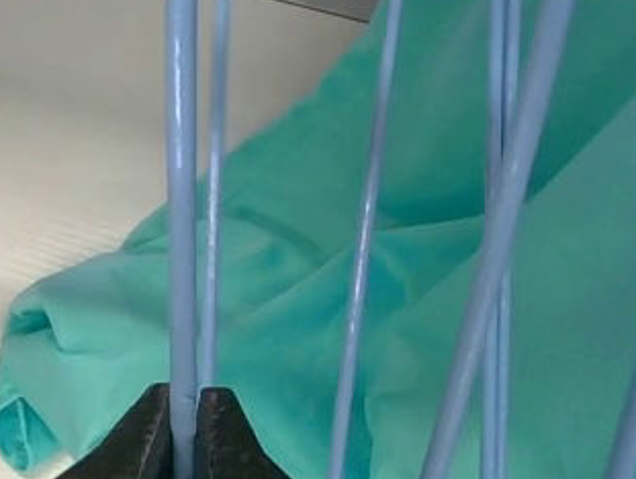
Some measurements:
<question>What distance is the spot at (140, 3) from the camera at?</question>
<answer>48.4cm from the camera.</answer>
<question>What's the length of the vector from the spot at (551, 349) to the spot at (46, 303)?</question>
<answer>I get 21.0cm.</answer>
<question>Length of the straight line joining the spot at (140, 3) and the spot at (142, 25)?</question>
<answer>It comes to 1.5cm.</answer>
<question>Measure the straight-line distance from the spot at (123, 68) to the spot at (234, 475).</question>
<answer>Roughly 41.0cm.</answer>
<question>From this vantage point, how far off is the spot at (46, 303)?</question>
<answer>Depth: 34.5cm.</answer>
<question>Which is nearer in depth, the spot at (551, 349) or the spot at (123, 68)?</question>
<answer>The spot at (551, 349).</answer>
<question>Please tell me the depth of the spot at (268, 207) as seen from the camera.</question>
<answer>Maybe 42.8cm.</answer>
